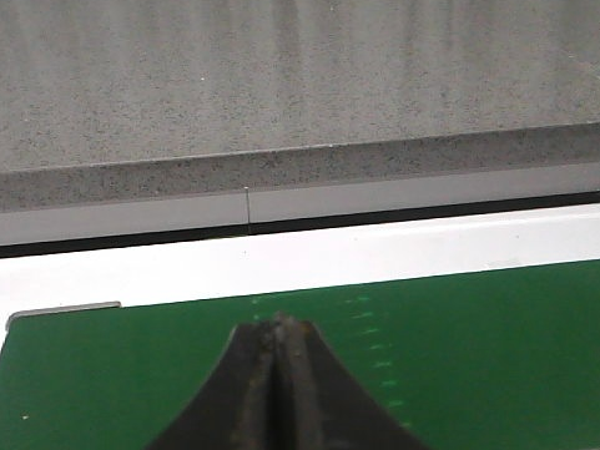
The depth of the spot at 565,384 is 0.365m.
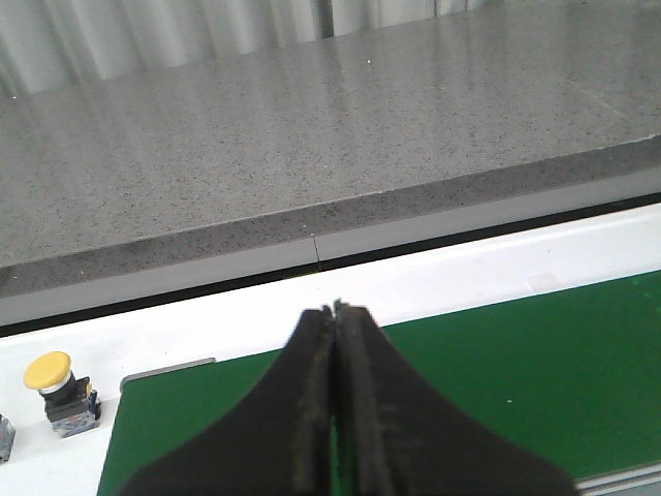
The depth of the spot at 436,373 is 0.376m.
